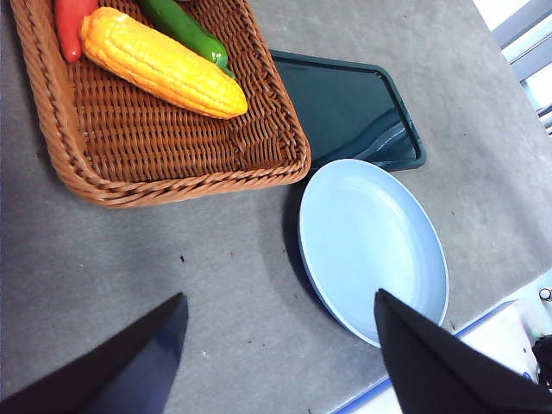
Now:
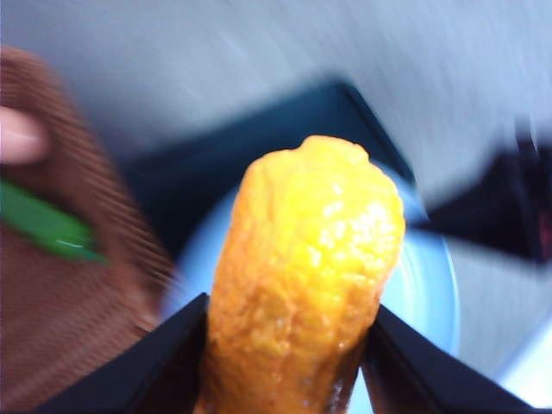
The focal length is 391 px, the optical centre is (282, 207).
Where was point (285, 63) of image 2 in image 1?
[349, 49]
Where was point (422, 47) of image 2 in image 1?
[434, 87]
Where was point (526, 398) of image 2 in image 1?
[493, 342]
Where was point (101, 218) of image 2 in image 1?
[235, 52]
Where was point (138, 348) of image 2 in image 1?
on the gripper
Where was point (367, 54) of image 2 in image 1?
[400, 73]
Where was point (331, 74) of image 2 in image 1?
[377, 71]
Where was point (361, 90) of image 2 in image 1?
[395, 90]
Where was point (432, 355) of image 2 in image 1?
on the gripper
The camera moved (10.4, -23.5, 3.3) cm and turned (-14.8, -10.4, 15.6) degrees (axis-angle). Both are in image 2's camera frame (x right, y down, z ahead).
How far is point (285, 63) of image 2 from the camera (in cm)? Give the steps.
In image 1: (349, 49)
Lens distortion: small
Without the rotation = (349, 49) rotated by (14.8, 10.4, -15.6) degrees = (371, -122)
Shift in y = -122 - 63 = -185 px
Pixels from centre = -122 - 207 = -329 px
Depth = (focal length * move down - pixels from centre * move ahead) / shift = (391 * (-23.5) - (-329) * 3.3) / (-185) = (-9188.5 - (-1085.7)) / (-185) = -8102.8 / (-185) = 43.8 cm
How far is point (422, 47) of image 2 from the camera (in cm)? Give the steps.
In image 1: (434, 87)
Lens distortion: small
Without the rotation = (434, 87) rotated by (14.8, 10.4, -15.6) degrees = (488, -113)
Shift in y = -113 - 47 = -160 px
Pixels from centre = -113 - 207 = -320 px
Depth = (focal length * move down - pixels from centre * move ahead) / shift = (391 * (-23.5) - (-320) * 3.3) / (-160) = (-9188.5 - (-1056)) / (-160) = -8132.5 / (-160) = 50.8 cm
